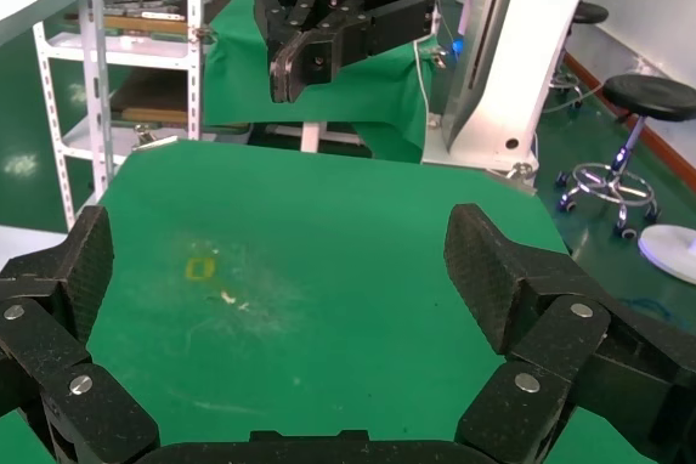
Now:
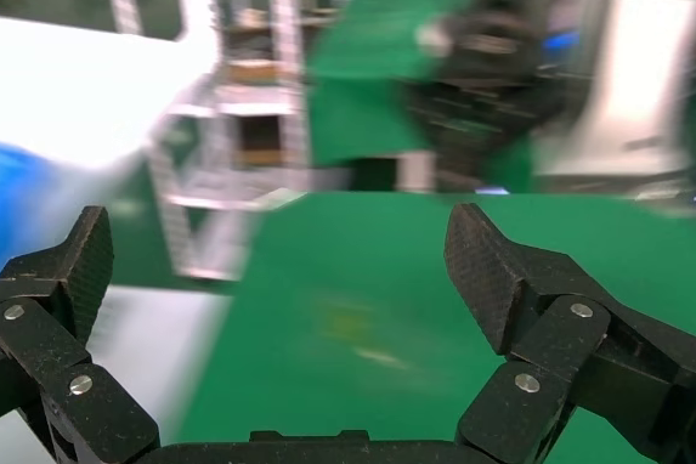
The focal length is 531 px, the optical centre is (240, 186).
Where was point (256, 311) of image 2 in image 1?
hidden
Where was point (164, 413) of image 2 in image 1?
out of view
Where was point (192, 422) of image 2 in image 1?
hidden
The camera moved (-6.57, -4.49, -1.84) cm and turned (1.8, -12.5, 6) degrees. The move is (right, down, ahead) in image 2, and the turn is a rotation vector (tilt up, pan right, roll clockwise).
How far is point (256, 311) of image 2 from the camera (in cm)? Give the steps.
In image 1: hidden, so can't triangulate
Estimated depth ~ 64.2 cm
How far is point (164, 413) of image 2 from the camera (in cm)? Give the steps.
In image 1: out of view, so can't triangulate
Estimated depth ~ 66.8 cm
